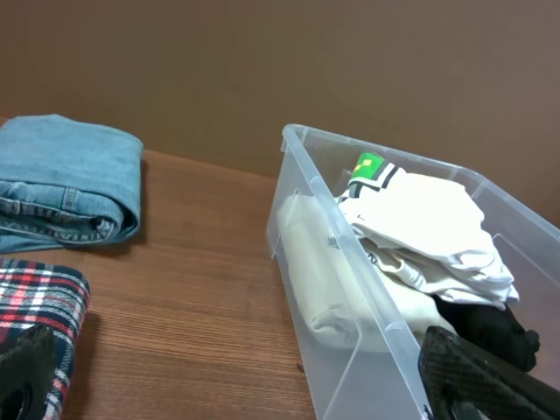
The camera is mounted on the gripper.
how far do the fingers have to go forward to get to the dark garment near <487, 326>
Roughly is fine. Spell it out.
Six inches

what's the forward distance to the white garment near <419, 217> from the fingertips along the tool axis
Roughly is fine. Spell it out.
Ten inches

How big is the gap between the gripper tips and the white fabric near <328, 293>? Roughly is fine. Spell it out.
Eight inches

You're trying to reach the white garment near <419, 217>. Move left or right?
Right

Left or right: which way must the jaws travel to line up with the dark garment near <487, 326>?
Right

